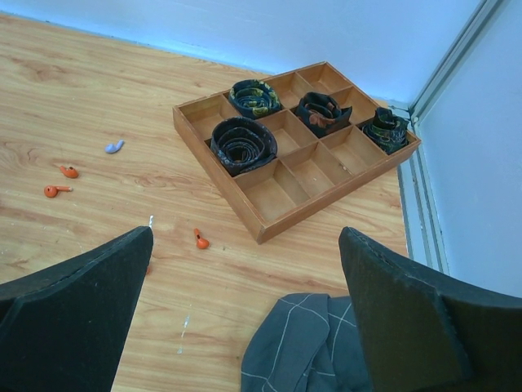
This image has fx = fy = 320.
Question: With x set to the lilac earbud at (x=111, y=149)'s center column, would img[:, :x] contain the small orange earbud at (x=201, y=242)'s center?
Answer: no

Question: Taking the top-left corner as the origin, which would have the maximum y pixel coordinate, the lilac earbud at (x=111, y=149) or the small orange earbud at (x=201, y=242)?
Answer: the small orange earbud

